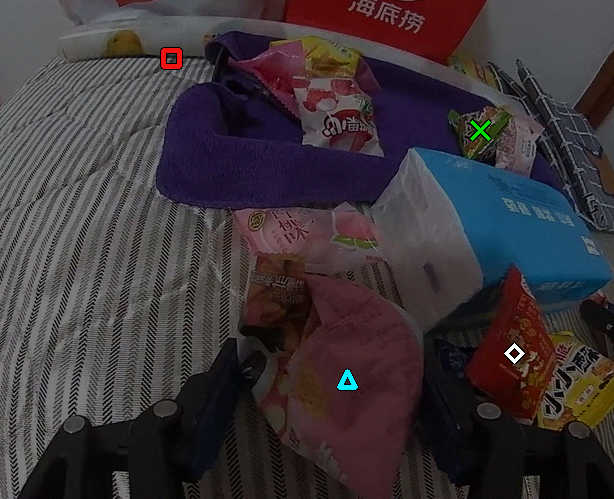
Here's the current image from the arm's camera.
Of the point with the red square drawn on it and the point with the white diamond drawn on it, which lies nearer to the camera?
The point with the white diamond drawn on it, I think.

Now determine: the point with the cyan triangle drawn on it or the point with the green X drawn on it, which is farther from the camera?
The point with the green X drawn on it is further away.

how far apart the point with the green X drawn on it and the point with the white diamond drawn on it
I get 24.2 centimetres.

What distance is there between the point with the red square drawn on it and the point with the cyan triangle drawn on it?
About 35.5 centimetres, straight-line.

